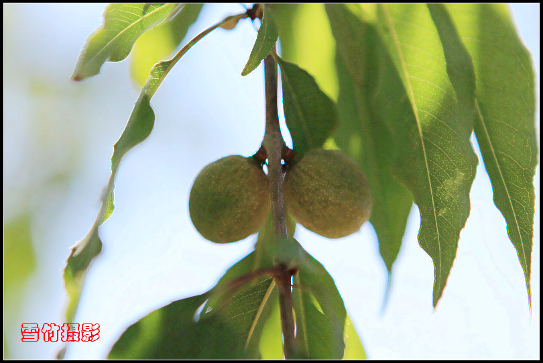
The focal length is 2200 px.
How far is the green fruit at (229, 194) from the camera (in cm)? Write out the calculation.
Endpoints: (229, 155), (229, 243)
Real size: about 2.8 cm
Apparent size = 243 - 155 = 88 px
Distance = focal length * real size / apparent size = 2200 * 2.8 / 88 = 70.0 cm
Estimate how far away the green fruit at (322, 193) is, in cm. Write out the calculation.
Endpoints: (327, 149), (327, 238)
Real size: about 2.9 cm
Apparent size = 238 - 149 = 89 px
Distance = focal length * real size / apparent size = 2200 * 2.9 / 89 = 71.7 cm
